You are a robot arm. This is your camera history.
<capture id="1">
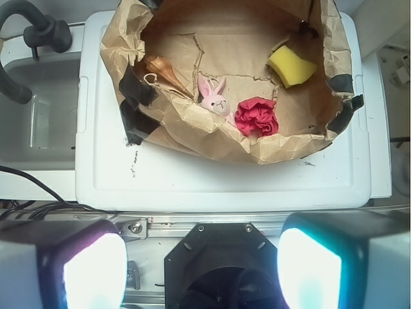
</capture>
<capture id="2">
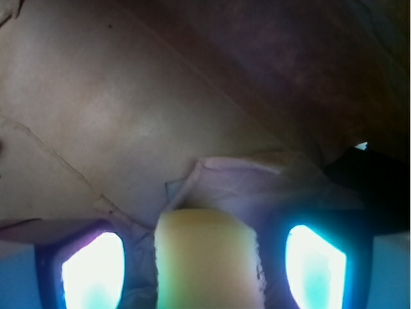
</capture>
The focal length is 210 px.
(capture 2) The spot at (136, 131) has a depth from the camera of 87 millimeters.
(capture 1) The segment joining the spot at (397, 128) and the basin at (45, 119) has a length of 567 millimeters.
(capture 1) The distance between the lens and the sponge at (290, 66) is 274 millimeters.
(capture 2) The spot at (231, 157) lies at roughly 93 millimeters from the camera.
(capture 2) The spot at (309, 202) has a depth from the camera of 87 millimeters.
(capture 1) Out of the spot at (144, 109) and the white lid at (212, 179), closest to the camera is the spot at (144, 109).
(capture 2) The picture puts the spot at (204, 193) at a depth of 86 millimeters.
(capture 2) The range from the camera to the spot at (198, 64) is 91 millimeters.
